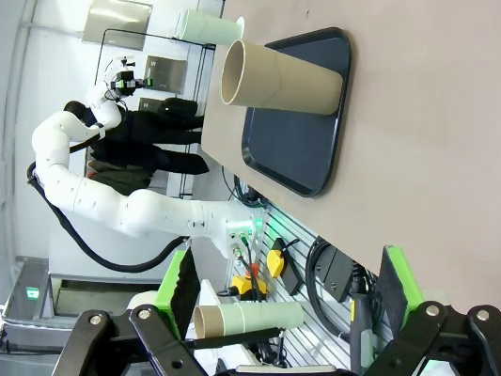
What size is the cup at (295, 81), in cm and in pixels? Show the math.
True size ≈ 16.7 cm
Edges: (222, 70), (340, 88)
Apparent size = √((340 - 222)² + (88 - 70)²) = 119 px
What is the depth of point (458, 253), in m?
0.291
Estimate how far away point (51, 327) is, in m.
2.744
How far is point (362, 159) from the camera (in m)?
0.431
